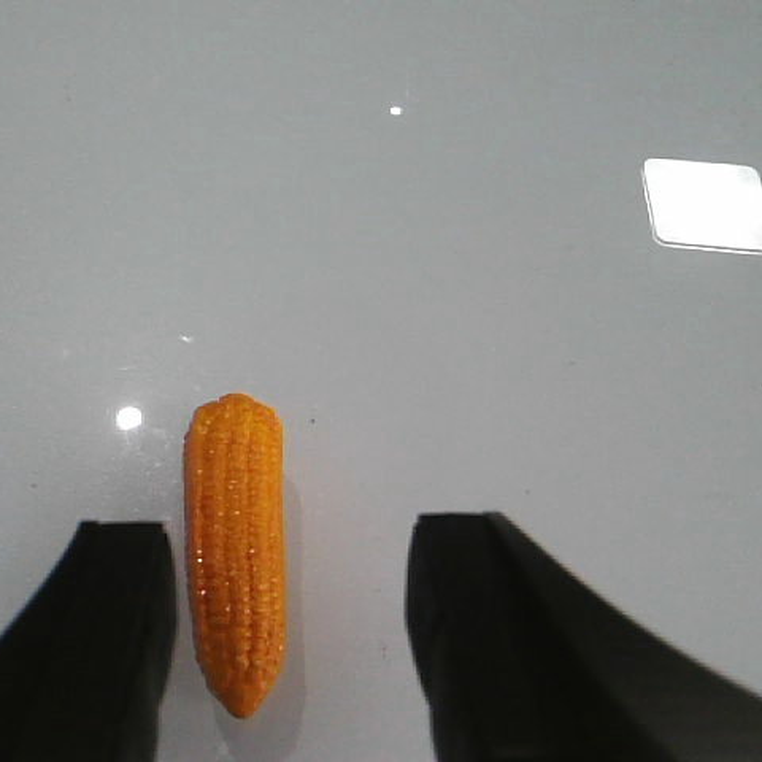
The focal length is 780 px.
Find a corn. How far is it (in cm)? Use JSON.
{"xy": [235, 435], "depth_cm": 34.8}
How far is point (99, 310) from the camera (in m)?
0.44
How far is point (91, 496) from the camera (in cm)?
37.8
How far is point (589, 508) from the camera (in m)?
0.37
